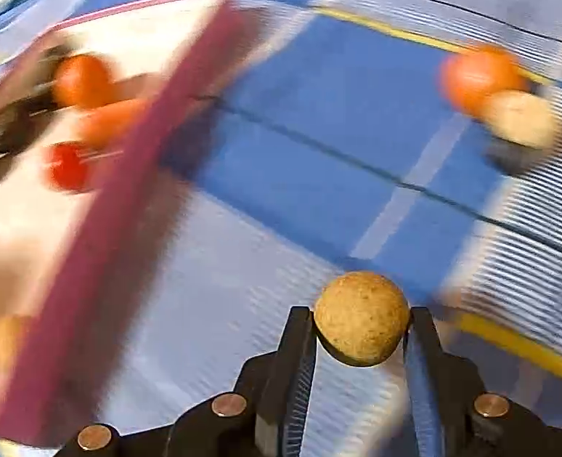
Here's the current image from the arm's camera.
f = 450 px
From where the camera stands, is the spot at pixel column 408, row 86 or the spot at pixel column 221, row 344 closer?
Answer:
The spot at pixel column 221, row 344 is nearer the lens.
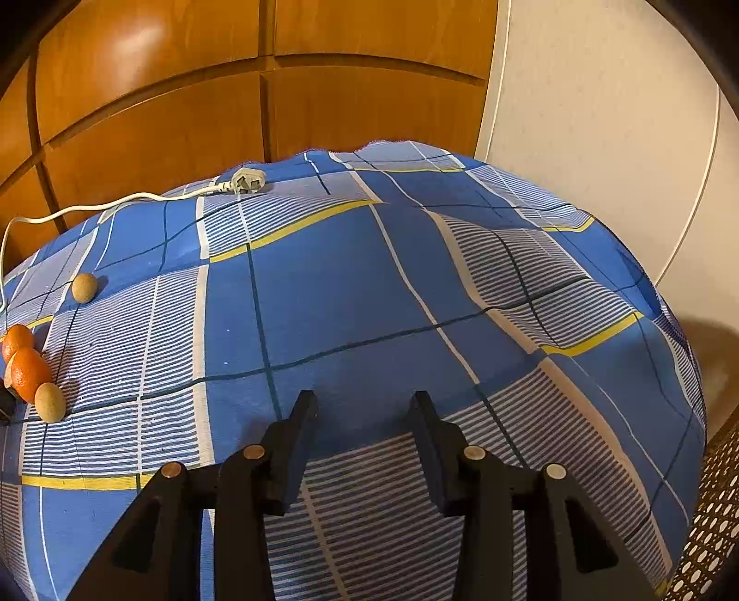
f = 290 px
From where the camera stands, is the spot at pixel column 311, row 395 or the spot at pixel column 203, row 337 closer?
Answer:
The spot at pixel column 311, row 395 is nearer the lens.
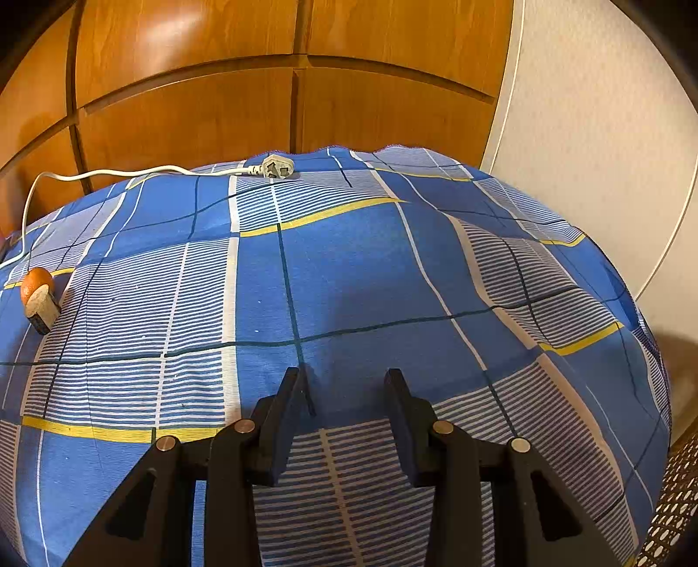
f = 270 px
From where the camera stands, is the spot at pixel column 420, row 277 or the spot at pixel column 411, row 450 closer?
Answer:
The spot at pixel column 411, row 450 is nearer the lens.
